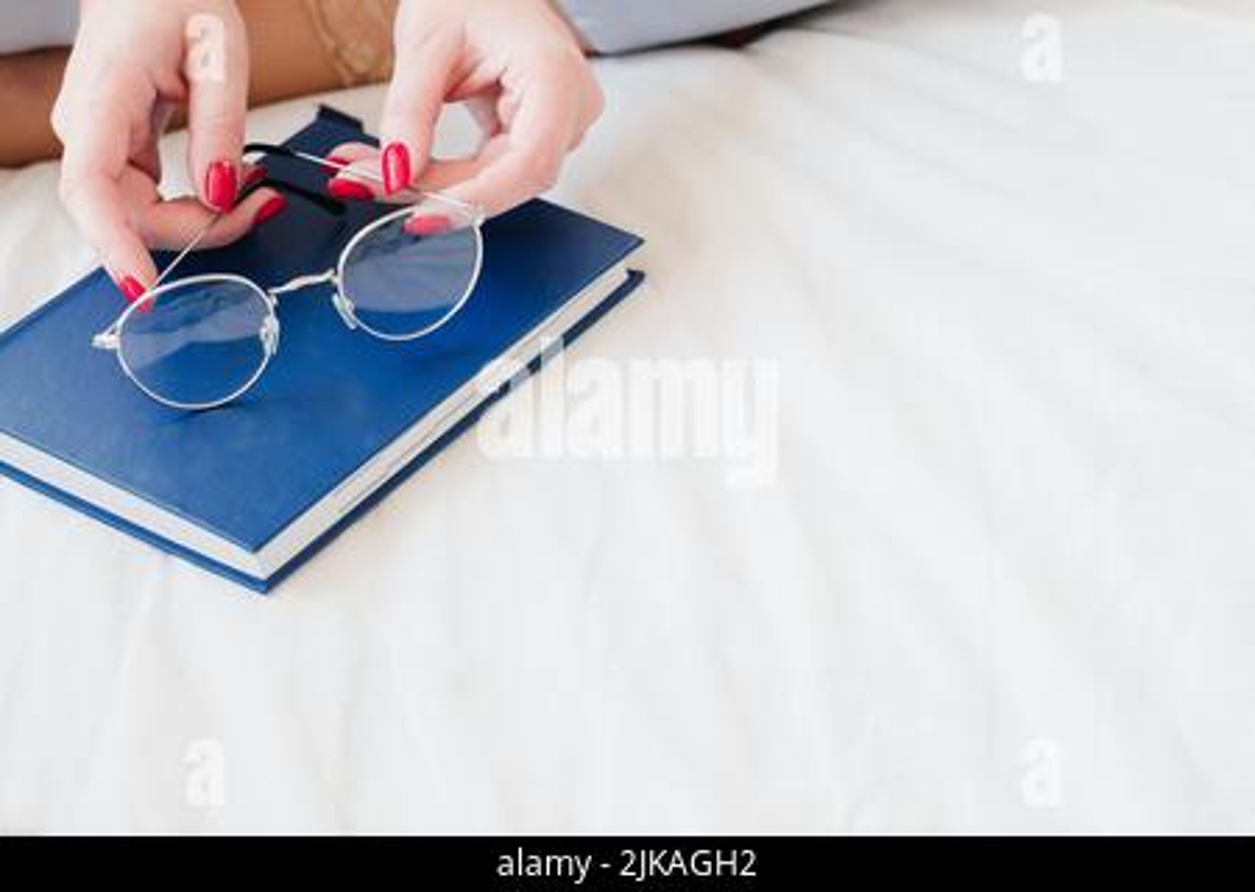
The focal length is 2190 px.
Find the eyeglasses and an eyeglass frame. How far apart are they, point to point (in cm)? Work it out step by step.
Eyeglasses: at (244, 313), depth ≈ 72.9 cm
Eyeglass frame: at (297, 282), depth ≈ 74.7 cm
Offset in the image plane ≈ 1.9 cm
Depth offset = 74.7 − 72.9 = 1.8 cm
Straight-line distance = √(offset in the image plane² + depth offset²) = √(1.9² + 1.8²) = 2.6 cm
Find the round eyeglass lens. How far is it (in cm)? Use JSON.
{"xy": [199, 341], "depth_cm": 72.2}
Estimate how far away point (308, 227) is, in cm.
77.5
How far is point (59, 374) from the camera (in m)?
0.723
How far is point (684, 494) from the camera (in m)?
0.709
